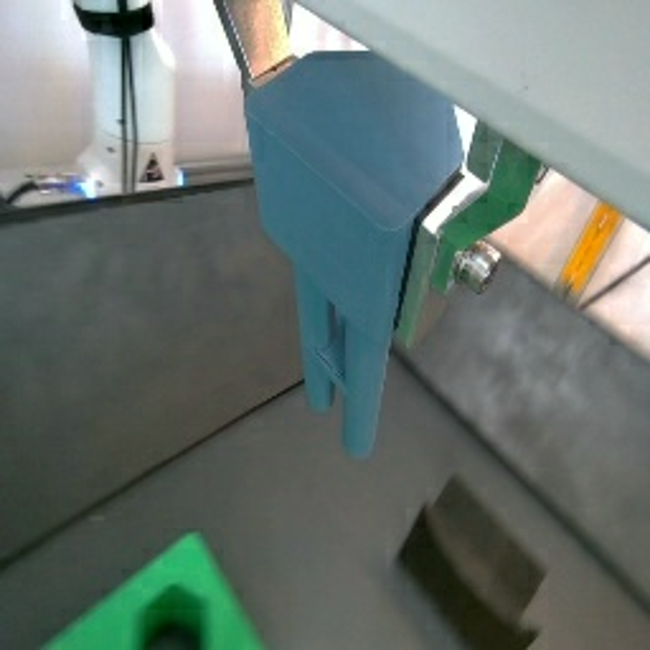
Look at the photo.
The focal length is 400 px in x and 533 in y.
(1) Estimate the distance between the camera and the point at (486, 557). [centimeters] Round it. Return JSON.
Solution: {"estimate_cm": 44}
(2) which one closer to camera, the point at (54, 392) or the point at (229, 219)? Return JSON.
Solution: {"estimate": "point at (54, 392)"}
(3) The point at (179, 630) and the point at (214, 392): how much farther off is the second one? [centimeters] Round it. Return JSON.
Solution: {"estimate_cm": 14}
